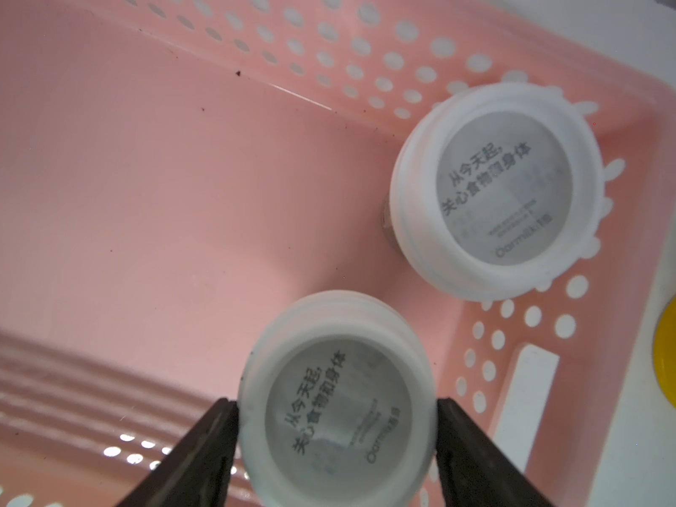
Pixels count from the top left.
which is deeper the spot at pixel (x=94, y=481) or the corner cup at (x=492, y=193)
The spot at pixel (x=94, y=481).
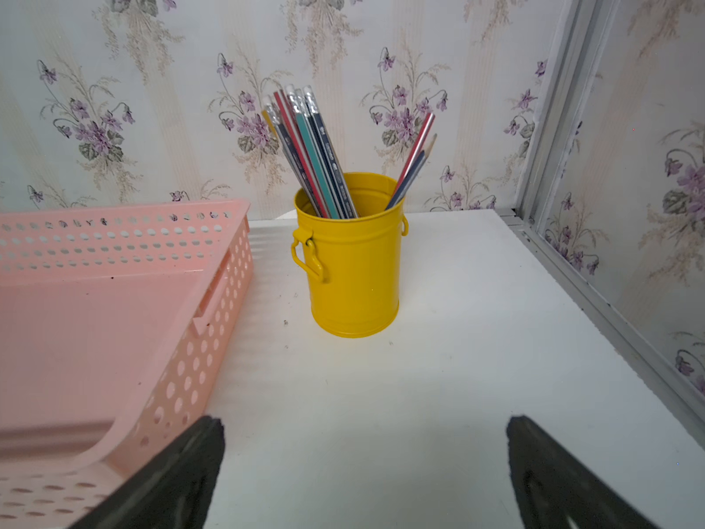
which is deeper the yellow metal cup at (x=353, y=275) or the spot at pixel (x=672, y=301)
The spot at pixel (x=672, y=301).
